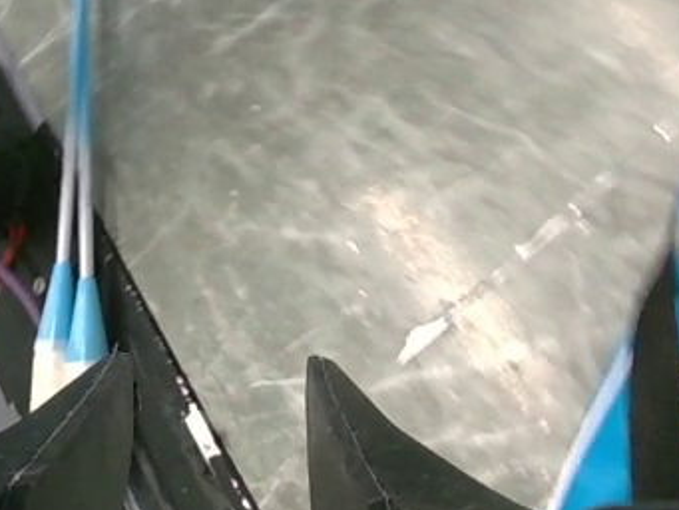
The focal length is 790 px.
What's the as-the-crow-flies distance from the spot at pixel (88, 265) to the spot at pixel (60, 335)?
A. 1.6 inches B. 3.1 inches C. 5.7 inches

A.

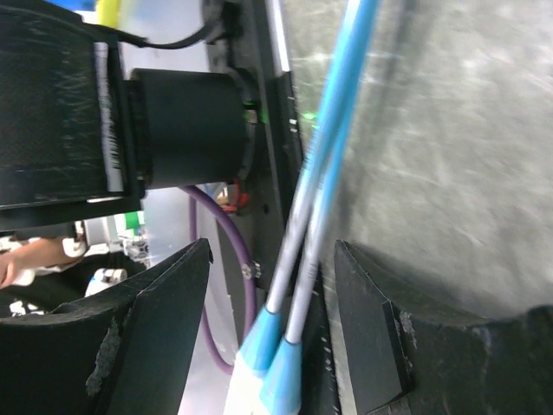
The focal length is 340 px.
What's the as-the-crow-flies distance from the spot at pixel (19, 272) to the spot at pixel (471, 340)?
A. 21.4 inches B. 39.4 inches

B.

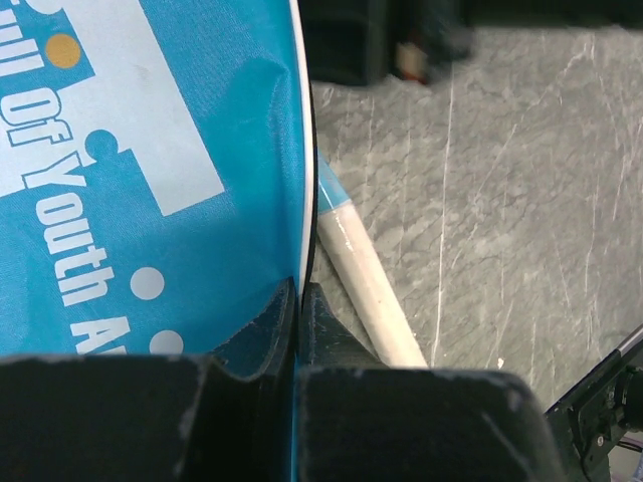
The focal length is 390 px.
What's the as-the-crow-flies distance from the spot at pixel (474, 403) to the spot at pixel (138, 186)?
A. 3.6 inches B. 5.5 inches C. 8.5 inches

B.

